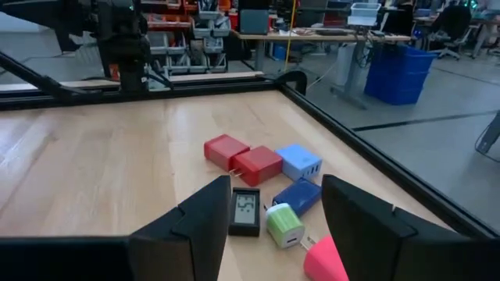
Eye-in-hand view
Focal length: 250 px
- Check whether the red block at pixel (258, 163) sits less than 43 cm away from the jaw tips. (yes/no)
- yes
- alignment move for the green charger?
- right: 2.3 cm, down: 11.1 cm
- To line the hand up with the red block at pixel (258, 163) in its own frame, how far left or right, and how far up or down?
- left: 0.2 cm, down: 9.2 cm
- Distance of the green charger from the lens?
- 25.1 cm
